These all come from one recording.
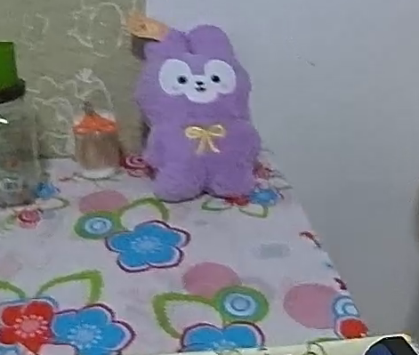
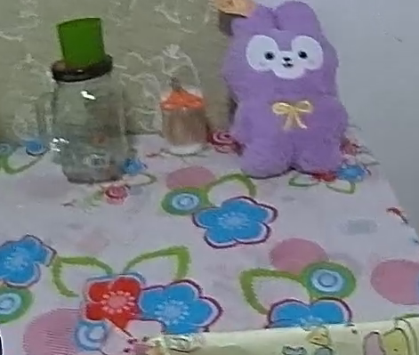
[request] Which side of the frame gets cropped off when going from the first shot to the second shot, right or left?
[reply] right
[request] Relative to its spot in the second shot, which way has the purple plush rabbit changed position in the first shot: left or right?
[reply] left
